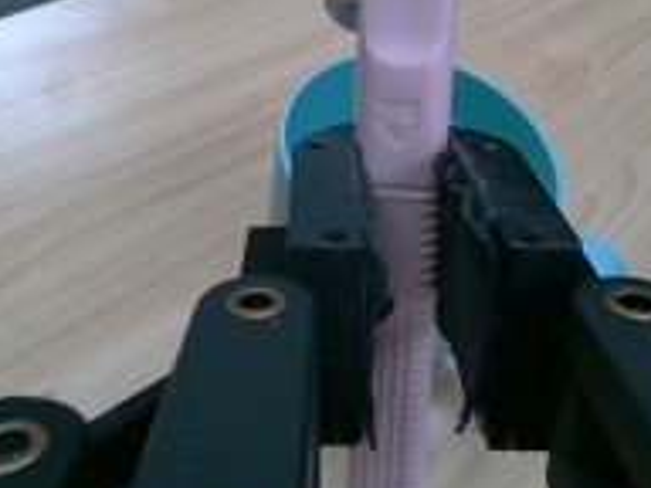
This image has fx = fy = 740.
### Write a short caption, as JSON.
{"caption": "A black gripper around a pink ridged handle, with a teal container behind it"}

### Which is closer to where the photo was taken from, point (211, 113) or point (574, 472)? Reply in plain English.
Out of point (211, 113) and point (574, 472), closest to the camera is point (574, 472).

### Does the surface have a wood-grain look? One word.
Yes

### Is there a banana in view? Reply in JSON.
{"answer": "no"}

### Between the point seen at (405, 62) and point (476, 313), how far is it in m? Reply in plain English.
The straight-line distance between point (476, 313) and the point seen at (405, 62) is 0.03 meters.

